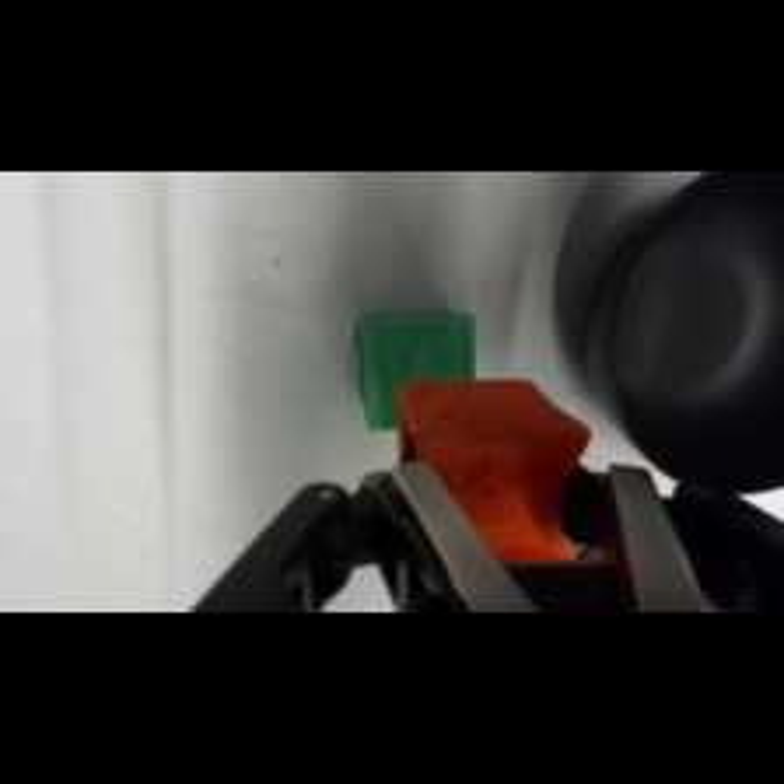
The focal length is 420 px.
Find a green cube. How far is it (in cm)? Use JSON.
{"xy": [414, 358], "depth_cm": 20.6}
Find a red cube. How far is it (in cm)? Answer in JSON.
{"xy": [488, 460], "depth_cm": 12.6}
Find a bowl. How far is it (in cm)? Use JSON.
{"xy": [673, 323], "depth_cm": 27.0}
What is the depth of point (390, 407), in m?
0.209
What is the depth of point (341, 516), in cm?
10.6
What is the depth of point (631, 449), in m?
0.290
